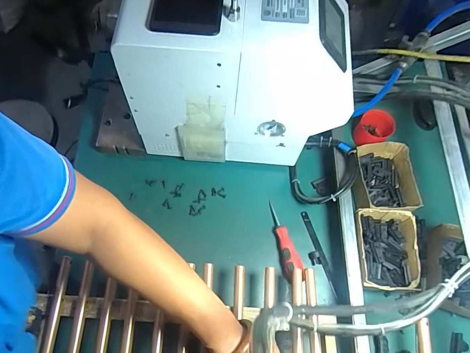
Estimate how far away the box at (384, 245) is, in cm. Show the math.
Edges: (388, 209), (388, 292)
Real size ≈ 14.6 cm
Size in pixels = 292 - 209 = 83 px
Focal length ≈ 320 px
Distance from the camera = focal length · real size / size in pixels = 320 · 14.6 / 83 = 56.3 cm
